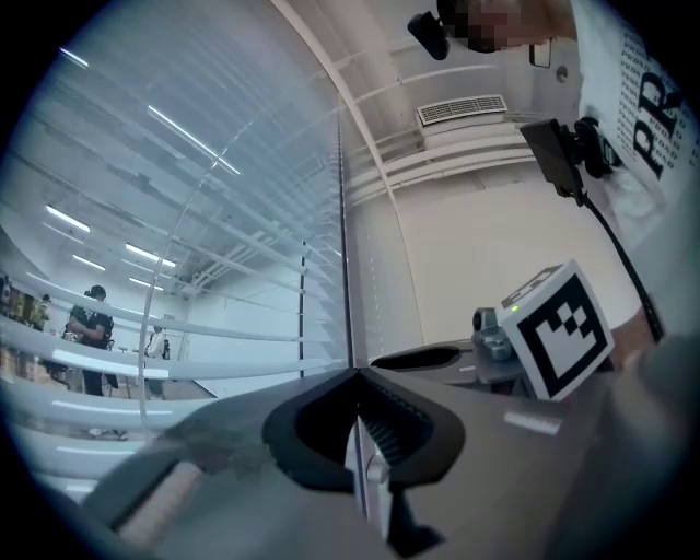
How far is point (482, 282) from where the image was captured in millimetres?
1335

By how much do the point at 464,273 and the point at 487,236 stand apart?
51.5cm

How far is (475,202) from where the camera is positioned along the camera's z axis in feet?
5.189

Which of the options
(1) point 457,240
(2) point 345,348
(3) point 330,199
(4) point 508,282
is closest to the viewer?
(2) point 345,348

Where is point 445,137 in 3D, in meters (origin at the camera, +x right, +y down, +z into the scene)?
(0.932, -1.473, 1.244)

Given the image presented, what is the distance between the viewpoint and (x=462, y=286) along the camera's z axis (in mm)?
1405

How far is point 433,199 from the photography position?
1.806 m

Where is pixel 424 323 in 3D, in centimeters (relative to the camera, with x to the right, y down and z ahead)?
(64.9, 39.7, 143.5)

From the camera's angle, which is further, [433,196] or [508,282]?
[433,196]

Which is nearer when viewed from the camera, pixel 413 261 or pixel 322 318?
pixel 322 318

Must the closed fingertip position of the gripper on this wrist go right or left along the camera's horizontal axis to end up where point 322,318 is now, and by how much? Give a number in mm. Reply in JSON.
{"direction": "left", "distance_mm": 41}

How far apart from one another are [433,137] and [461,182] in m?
0.754

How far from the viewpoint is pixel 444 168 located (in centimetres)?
145.8

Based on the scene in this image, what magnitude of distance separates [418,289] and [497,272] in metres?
0.806

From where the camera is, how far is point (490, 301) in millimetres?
1261

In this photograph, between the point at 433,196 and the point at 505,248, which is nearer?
the point at 505,248

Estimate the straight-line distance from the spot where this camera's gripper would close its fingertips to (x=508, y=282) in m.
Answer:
1.830

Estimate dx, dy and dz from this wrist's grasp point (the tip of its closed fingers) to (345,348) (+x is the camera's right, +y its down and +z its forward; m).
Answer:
(-0.018, 0.015, 0.049)

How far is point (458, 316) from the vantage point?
1.339 metres

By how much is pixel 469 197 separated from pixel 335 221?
86.71 inches

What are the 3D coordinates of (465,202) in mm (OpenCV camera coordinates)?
(1306, -919, 1631)

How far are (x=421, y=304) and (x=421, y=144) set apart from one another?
76.98 inches

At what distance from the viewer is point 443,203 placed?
5.703 ft

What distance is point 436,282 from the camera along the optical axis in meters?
1.508

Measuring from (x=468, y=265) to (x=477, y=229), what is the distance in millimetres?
452

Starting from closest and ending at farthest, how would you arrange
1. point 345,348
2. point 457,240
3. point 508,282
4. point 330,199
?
point 345,348
point 330,199
point 508,282
point 457,240
